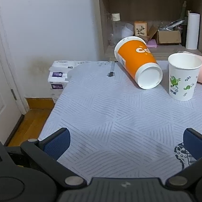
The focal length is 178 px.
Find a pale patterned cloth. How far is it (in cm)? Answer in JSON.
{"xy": [146, 122], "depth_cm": 30.3}
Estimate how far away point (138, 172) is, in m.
0.218
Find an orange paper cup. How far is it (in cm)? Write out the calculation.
Pixel: (137, 61)
Edge pixels: (126, 70), (152, 54)
Size in the image = sqrt((152 - 126)^2 + (70 - 54)^2) = 31 px
Physical size: about 7.0 cm
Distance from the camera = focal length * physical size / size in the image = 178 * 7.0 / 31 = 40.2 cm
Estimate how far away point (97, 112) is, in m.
0.331
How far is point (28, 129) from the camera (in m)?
1.244
